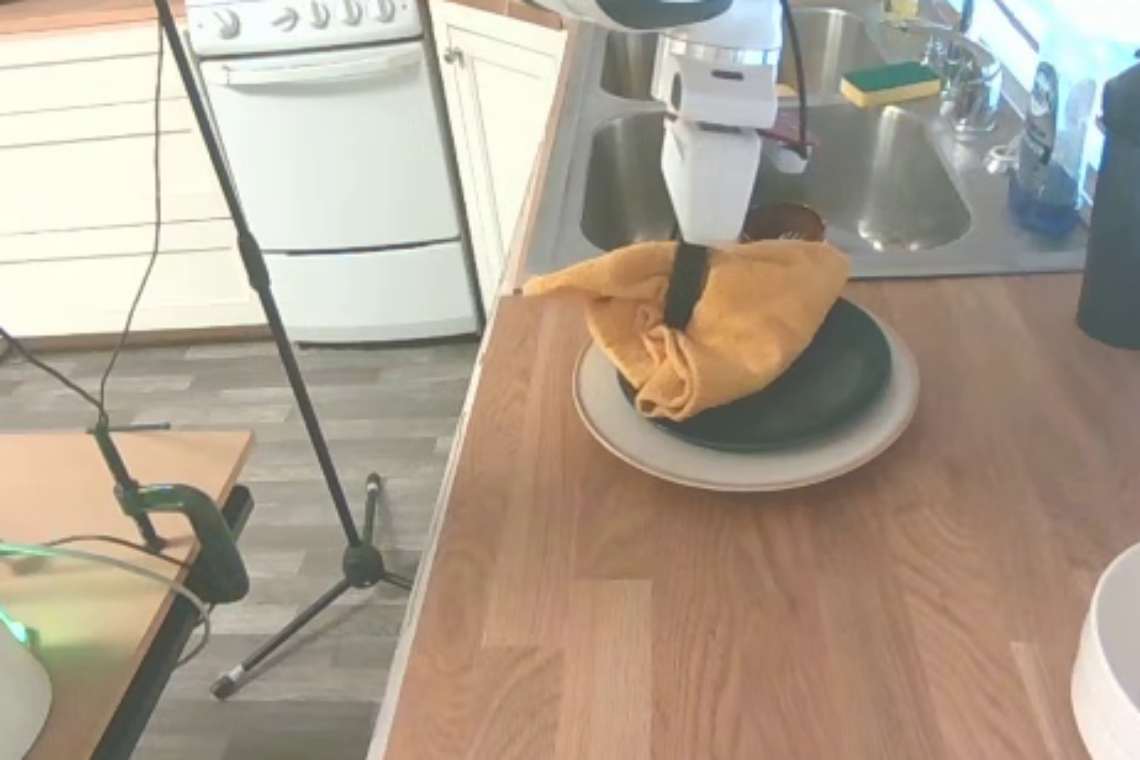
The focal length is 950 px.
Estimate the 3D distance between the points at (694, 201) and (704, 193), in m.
0.008
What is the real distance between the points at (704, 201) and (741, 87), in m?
0.079
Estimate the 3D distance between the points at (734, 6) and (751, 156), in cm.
10.2
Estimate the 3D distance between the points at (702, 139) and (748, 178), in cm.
4.0
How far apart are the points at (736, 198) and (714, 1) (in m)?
0.127
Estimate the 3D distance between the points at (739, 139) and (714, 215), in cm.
5.3
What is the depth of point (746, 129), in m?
0.631
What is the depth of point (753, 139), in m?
0.629
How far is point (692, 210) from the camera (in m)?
0.633
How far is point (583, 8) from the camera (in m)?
0.622
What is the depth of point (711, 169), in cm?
62.6
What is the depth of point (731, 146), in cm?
62.5
